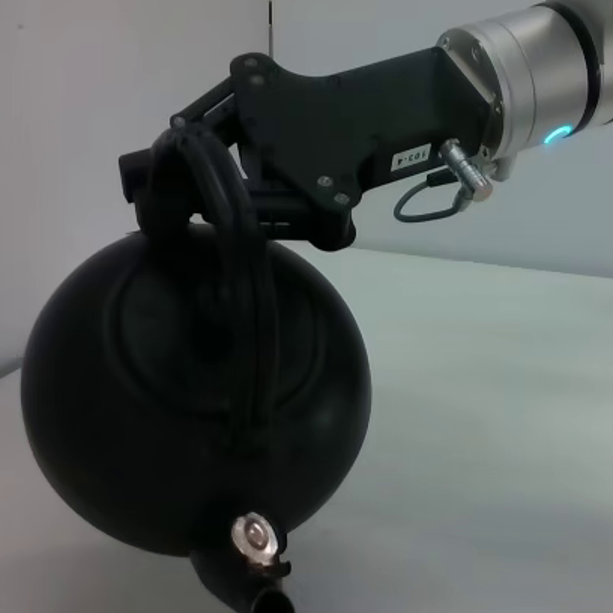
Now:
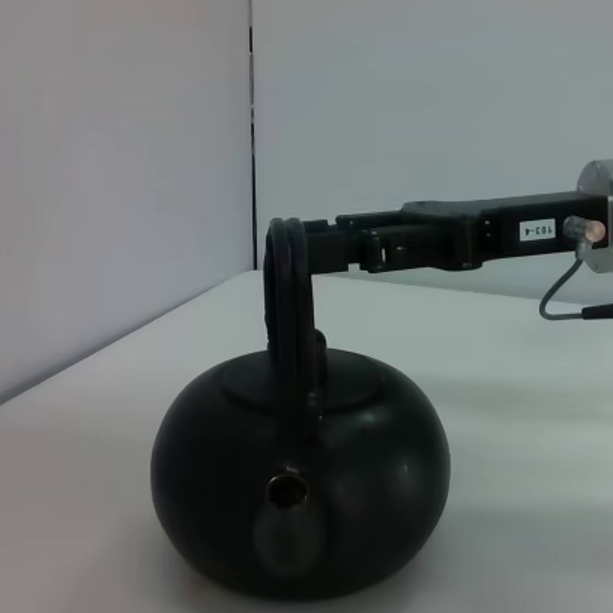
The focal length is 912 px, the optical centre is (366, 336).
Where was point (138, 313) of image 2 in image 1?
hidden
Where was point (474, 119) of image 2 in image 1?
hidden
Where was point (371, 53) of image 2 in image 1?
[389, 25]
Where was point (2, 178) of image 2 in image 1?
[30, 143]
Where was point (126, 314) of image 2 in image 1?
hidden
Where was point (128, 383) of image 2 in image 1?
hidden
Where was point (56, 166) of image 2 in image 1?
[81, 133]
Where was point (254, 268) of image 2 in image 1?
hidden
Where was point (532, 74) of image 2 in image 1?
hidden
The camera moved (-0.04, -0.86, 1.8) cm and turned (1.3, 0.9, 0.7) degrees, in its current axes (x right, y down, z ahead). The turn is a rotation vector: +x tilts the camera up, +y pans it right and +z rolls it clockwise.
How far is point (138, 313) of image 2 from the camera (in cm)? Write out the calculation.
In image 1: hidden, so can't triangulate
Depth by eye: about 73.1 cm
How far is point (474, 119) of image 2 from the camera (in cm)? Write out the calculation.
In image 1: hidden, so can't triangulate
Depth by eye: about 81.2 cm
